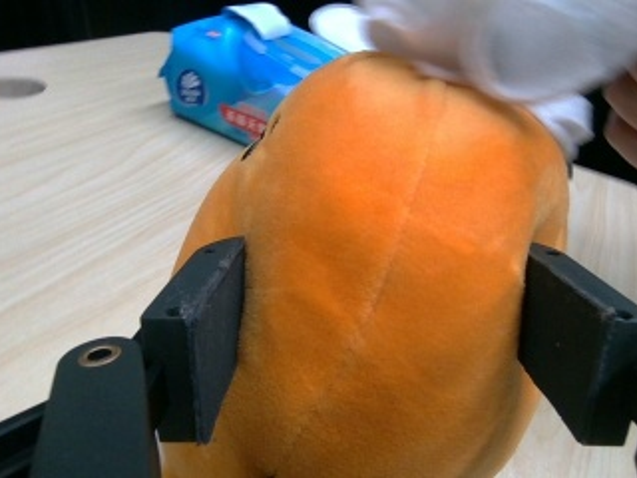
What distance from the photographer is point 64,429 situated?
51mm

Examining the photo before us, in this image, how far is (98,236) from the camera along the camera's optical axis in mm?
237

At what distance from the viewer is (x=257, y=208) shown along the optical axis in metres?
0.089

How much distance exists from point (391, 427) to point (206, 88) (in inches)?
12.16

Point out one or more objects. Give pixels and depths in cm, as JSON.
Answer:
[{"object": "white wipe", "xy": [522, 46], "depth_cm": 9.5}, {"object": "orange plush toy", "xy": [383, 269], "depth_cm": 7.6}]

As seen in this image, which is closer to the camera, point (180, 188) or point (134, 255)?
point (134, 255)

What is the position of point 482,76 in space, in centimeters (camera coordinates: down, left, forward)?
(-3.4, -3.4, 8.8)

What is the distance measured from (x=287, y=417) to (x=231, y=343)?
0.017m

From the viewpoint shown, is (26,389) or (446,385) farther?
(26,389)

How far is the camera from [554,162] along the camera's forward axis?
0.099 metres

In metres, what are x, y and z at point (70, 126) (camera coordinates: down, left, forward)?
(-0.085, 0.186, 0.332)

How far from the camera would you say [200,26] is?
0.340m

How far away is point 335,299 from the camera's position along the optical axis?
0.254ft

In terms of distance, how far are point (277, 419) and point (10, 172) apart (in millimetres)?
277

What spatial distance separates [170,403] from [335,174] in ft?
0.157

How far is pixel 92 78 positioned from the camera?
1.346 feet

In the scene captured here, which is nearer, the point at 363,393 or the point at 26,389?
the point at 363,393

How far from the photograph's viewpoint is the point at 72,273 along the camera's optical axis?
213mm
